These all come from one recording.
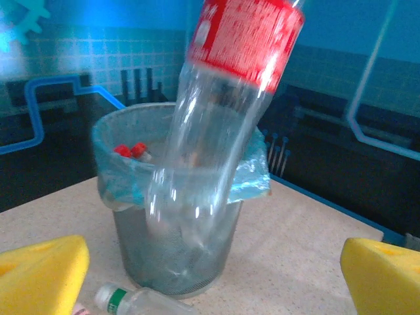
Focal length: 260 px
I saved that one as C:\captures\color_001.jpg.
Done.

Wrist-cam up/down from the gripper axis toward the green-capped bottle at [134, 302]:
down
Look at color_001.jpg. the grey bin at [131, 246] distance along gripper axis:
22.8 cm
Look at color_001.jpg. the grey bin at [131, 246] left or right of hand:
left
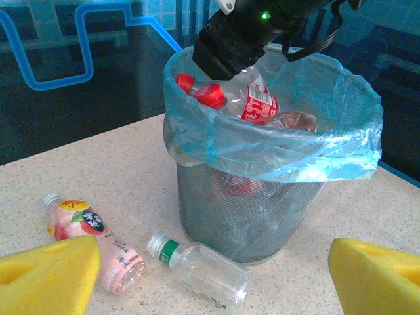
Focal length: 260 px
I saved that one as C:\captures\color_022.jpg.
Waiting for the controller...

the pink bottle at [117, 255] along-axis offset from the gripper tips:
18.3 cm
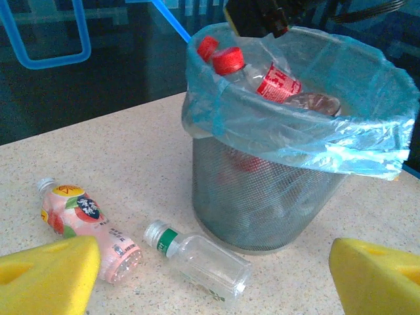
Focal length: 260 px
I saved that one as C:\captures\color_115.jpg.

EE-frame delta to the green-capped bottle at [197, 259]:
left 2.2 cm, down 20.8 cm, forward 17.7 cm
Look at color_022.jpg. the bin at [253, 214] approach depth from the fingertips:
18.8 cm
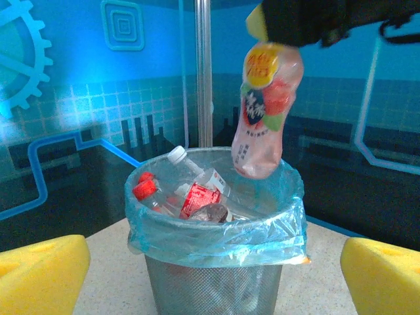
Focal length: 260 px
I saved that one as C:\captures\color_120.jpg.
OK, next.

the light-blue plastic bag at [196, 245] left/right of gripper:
left
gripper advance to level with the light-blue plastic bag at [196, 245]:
13.2 cm
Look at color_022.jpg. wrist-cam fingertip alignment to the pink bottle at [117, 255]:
left 13.4 cm, down 20.9 cm
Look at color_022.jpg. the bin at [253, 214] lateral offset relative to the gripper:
right 4.9 cm
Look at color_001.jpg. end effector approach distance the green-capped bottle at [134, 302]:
17.6 cm
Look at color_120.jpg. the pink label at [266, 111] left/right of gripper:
right
